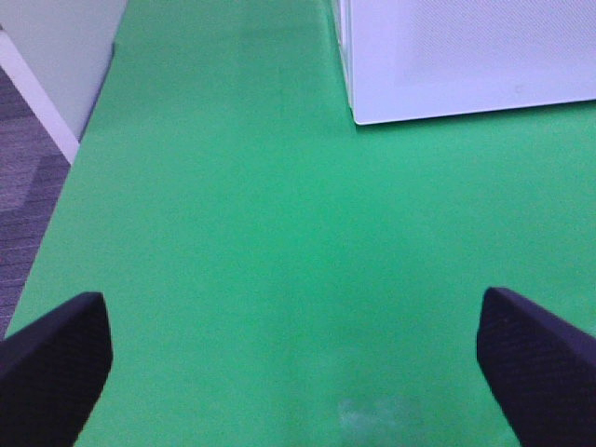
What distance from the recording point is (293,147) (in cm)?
55.0

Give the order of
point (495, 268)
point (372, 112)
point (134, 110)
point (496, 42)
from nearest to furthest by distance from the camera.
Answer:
point (495, 268), point (496, 42), point (372, 112), point (134, 110)

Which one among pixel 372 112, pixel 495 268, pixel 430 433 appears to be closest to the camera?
pixel 430 433

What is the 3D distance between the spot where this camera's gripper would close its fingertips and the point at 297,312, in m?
0.292

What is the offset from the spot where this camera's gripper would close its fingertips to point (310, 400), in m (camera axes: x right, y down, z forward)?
(0.011, 0.120, 0.235)

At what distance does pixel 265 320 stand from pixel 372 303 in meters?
0.095

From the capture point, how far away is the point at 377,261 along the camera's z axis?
432mm

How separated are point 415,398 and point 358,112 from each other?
1.019 ft

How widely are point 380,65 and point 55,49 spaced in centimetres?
41.3

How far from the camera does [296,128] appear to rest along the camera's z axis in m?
0.574

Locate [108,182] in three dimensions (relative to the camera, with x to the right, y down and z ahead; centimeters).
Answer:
(-22.2, -2.4, 54.6)

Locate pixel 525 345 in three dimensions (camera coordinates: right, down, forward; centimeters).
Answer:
(5.0, 3.1, 10.1)

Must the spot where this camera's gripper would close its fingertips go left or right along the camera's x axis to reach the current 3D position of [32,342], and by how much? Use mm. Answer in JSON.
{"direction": "left", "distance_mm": 52}

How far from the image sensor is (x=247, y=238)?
1.532 ft

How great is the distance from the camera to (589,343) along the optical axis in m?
0.093

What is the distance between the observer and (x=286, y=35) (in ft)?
2.369

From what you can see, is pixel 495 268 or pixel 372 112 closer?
pixel 495 268

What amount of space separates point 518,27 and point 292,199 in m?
0.286

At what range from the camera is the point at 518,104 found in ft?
1.753

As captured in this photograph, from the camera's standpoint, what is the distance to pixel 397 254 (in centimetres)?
43.4

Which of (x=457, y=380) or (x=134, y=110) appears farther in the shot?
(x=134, y=110)

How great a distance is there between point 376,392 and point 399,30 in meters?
0.336

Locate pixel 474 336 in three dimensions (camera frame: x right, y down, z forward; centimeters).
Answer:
(14.4, 10.8, 37.5)

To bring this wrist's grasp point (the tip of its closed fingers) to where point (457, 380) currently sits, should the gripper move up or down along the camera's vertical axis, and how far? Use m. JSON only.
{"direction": "down", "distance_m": 0.103}

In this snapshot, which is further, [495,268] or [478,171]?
[478,171]

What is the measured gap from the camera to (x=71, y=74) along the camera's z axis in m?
0.625

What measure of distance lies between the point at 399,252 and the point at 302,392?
0.156m
